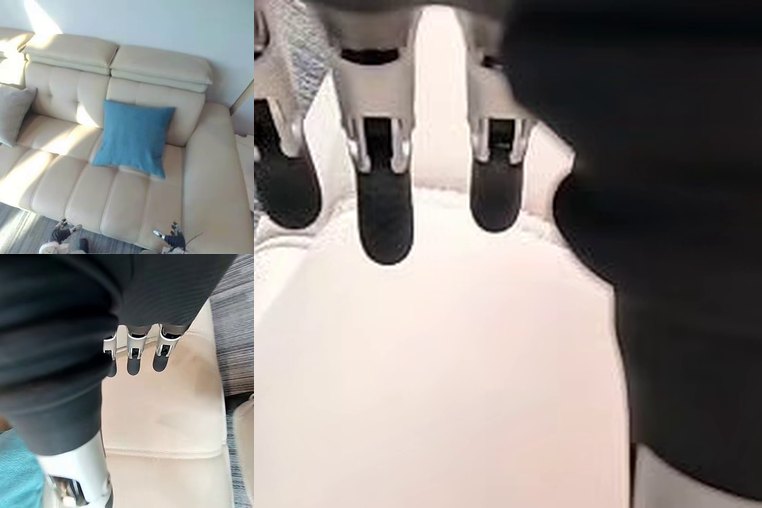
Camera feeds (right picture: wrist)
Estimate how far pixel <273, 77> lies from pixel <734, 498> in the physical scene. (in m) 0.111 m.
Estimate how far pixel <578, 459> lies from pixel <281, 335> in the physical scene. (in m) 0.132 m.
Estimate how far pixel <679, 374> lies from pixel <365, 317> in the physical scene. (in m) 0.207 m.
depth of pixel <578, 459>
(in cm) 24.2 cm.
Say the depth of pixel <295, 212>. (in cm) 16.6 cm.
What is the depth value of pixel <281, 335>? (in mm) 279 mm.
